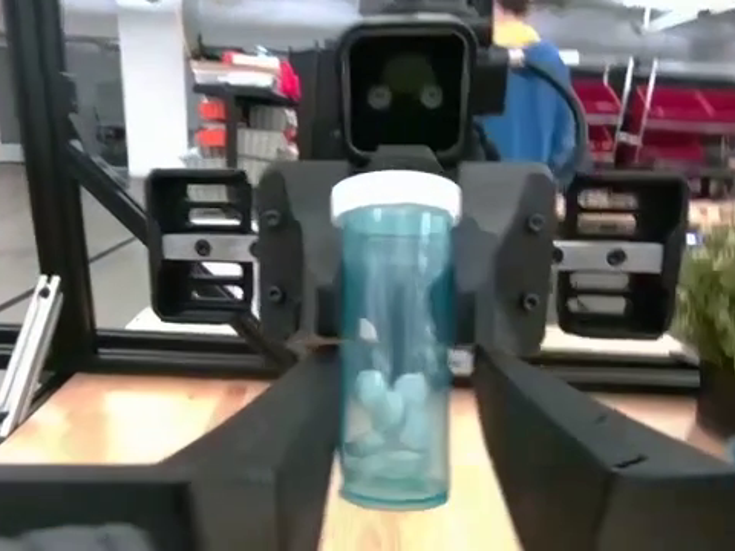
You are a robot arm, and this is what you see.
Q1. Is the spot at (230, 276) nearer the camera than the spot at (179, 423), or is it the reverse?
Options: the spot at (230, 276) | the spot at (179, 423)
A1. the spot at (230, 276)

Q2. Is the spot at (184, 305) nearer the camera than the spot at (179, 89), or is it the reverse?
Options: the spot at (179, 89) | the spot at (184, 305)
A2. the spot at (184, 305)

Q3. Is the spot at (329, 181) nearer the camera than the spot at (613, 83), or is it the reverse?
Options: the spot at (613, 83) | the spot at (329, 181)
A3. the spot at (329, 181)

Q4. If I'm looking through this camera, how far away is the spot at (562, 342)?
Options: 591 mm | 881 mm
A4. 591 mm

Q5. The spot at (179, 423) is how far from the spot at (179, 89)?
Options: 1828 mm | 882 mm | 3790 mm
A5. 3790 mm

